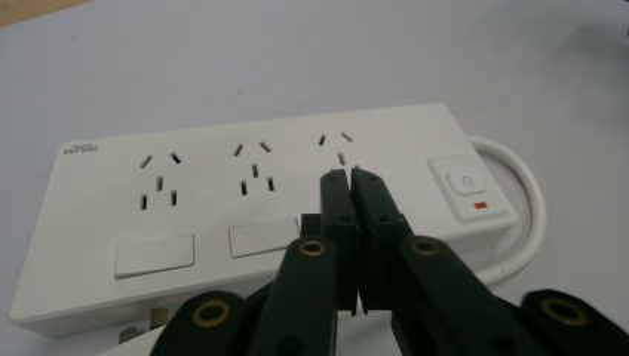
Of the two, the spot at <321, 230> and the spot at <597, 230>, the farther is the spot at <597, 230>.
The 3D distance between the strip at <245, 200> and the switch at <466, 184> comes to 4.2 inches.
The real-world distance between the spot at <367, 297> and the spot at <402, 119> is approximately 5.1 inches.
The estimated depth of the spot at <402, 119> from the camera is 7.3 inches.
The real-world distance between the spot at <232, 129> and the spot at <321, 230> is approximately 4.1 inches.
